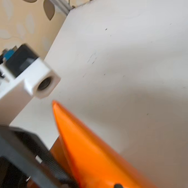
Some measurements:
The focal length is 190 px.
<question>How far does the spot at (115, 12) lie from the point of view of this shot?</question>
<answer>53.9cm</answer>
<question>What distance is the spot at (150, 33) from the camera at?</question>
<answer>40.2cm</answer>
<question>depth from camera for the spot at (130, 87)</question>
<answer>36.6cm</answer>
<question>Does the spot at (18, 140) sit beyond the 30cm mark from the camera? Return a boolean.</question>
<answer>False</answer>
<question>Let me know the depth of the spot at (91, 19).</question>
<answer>62.1cm</answer>
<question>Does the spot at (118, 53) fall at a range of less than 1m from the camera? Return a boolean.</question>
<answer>True</answer>
